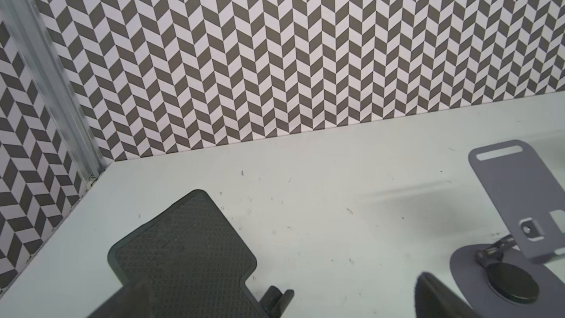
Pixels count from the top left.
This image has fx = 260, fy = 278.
So is the dark textured slab left of the fingers, or right of them?
Left.
After a 1.7 inches push forward along its pointing axis, is the end effector still shy of the dark textured slab? Yes or no?
Yes.
